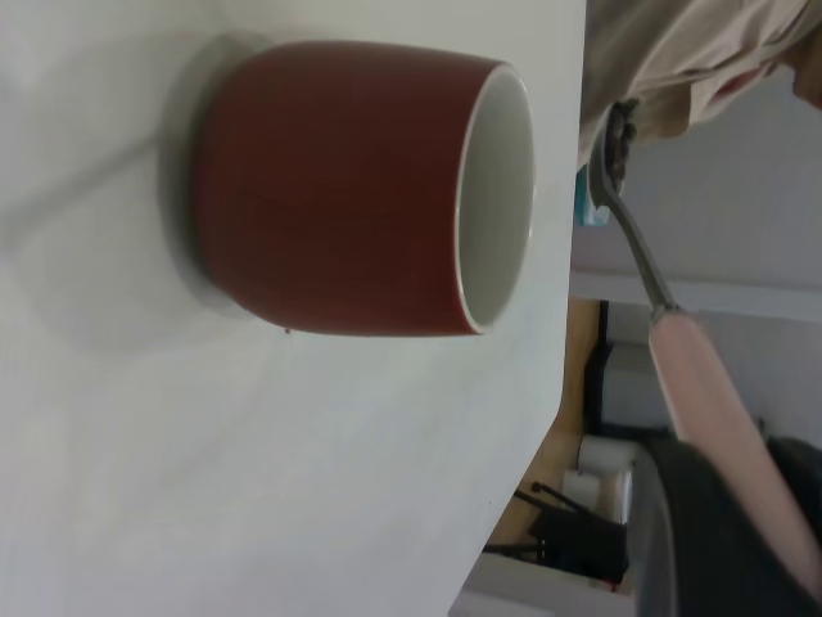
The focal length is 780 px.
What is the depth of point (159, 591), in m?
0.254
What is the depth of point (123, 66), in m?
0.211
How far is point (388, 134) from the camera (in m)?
0.204
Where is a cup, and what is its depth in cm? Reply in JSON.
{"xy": [364, 170], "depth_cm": 20.5}
